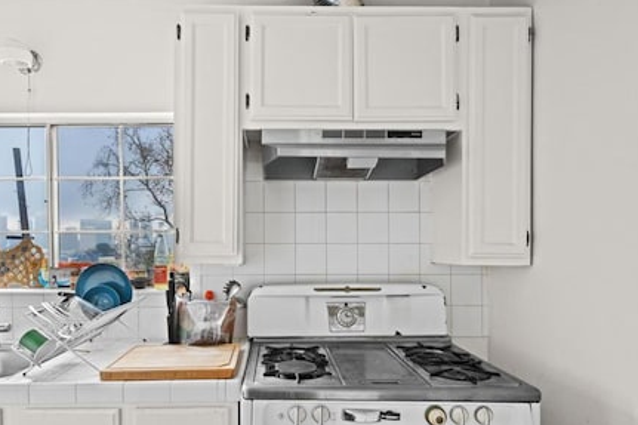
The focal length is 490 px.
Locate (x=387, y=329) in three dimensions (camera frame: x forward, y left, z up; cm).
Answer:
(223, -30, -53)

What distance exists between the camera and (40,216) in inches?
91.2

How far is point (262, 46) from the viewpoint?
1.97m

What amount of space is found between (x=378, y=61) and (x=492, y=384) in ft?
4.12

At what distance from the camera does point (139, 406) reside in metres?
1.52

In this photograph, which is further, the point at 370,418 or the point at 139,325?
the point at 139,325

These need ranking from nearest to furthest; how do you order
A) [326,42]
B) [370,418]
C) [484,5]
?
[370,418], [326,42], [484,5]

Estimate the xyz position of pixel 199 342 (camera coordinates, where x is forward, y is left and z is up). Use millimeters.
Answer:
(2001, 508, -550)

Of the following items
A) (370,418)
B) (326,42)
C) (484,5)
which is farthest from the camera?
(484,5)

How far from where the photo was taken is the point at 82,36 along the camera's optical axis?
2253mm

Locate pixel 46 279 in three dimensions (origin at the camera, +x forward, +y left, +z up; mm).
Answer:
(2215, 1303, -317)

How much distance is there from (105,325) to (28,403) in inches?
15.1

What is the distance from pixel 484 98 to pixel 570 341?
37.7 inches

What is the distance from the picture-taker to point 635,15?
1.51m

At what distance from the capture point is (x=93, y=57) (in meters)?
2.25

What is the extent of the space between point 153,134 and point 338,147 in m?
1.01

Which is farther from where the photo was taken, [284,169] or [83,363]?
[284,169]

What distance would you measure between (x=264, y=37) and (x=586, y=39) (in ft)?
3.64

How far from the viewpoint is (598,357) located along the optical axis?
5.23 feet

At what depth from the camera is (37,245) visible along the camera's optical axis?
2.29 metres

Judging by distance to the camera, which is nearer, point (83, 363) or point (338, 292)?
point (83, 363)

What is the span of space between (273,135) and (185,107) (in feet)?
1.21

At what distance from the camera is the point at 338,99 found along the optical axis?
198cm
